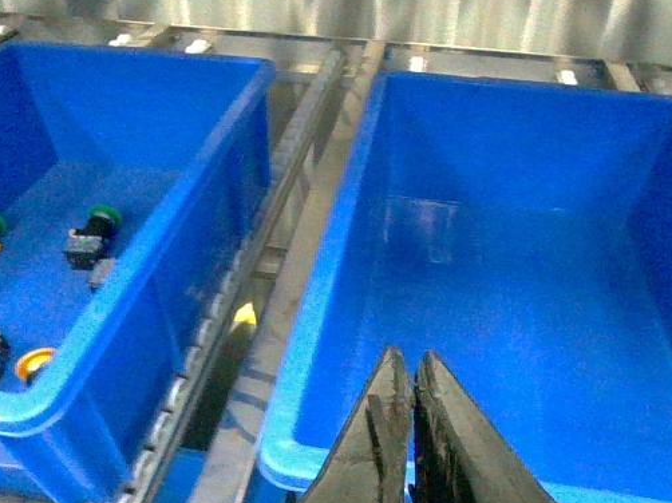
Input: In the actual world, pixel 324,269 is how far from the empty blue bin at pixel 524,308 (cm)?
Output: around 27 cm
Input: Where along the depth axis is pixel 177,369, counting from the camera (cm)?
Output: around 49 cm
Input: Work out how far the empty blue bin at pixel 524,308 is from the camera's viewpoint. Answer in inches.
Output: around 22 in
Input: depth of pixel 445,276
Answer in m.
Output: around 0.61 m
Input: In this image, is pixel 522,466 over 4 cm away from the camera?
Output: yes
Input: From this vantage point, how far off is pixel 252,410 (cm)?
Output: around 44 cm
